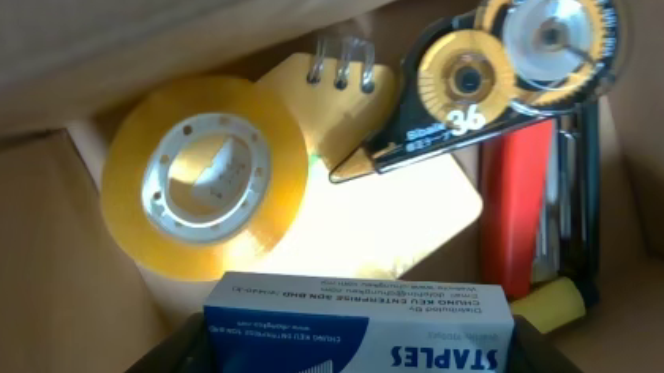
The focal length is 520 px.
(1) If the image were mistakenly rotated 180 degrees, which side of centre would the yellow tape roll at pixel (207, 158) land on, left or right?
Solution: right
(2) If this photo were rotated 90 degrees counterclockwise, would the yellow tape roll end up nearer the top or bottom?
Solution: bottom
